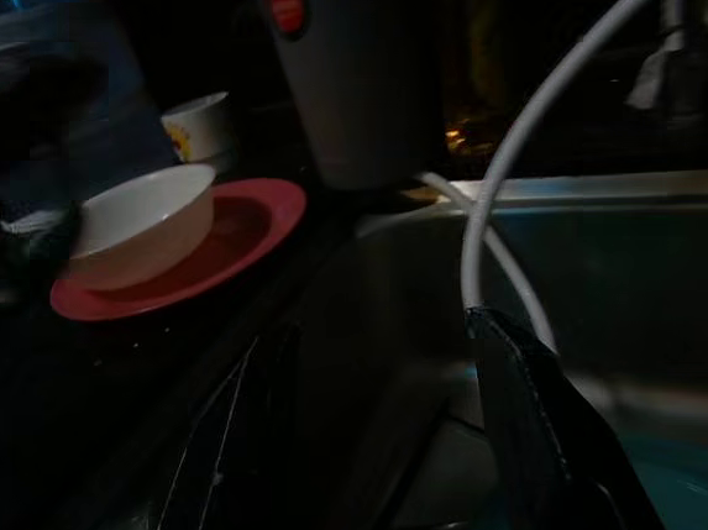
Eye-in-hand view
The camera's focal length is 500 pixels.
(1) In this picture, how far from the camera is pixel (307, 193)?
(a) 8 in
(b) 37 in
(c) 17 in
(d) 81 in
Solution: (c) 17 in
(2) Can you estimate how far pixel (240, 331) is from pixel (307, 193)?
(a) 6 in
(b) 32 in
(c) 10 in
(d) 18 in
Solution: (a) 6 in
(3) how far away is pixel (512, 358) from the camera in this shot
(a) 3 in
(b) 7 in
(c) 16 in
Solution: (a) 3 in
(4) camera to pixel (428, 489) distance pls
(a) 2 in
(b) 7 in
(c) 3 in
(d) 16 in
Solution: (d) 16 in
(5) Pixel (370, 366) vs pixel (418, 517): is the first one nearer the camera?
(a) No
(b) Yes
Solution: (a) No
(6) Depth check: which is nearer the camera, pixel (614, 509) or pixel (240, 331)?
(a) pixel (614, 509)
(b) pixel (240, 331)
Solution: (a) pixel (614, 509)
